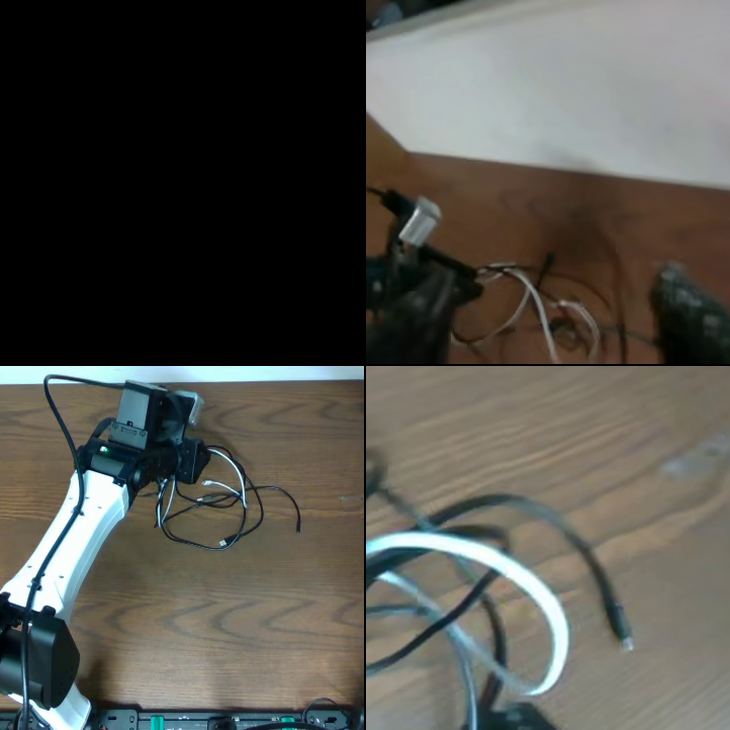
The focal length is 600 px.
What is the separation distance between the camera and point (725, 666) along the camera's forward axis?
42.3cm

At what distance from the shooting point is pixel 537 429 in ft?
1.25

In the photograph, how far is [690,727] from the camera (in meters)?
0.40

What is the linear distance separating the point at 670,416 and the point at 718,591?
0.402 ft

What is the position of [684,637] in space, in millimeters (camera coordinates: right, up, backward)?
(81, -55, -410)

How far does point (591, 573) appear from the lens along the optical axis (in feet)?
1.25

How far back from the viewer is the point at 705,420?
18.24 inches

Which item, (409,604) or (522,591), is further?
(522,591)

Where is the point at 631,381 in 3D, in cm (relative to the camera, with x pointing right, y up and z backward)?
(5.4, 11.4, -43.3)

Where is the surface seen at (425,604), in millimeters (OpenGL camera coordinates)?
(-65, -30, -316)

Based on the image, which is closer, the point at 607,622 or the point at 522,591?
the point at 522,591

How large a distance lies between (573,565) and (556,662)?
2.33 inches

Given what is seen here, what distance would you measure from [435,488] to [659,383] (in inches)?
7.74

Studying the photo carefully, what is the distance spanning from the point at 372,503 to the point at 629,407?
0.20 m

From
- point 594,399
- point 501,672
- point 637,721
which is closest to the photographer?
point 501,672

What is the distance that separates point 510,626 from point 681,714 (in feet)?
0.41

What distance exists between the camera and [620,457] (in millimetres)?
413

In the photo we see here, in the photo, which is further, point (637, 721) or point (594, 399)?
point (594, 399)

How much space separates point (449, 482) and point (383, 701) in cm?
12.6

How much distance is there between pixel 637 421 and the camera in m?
0.43

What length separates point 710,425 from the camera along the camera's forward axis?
465 millimetres

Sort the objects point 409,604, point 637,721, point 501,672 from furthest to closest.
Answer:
point 637,721 > point 501,672 > point 409,604

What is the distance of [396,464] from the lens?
32.2 cm
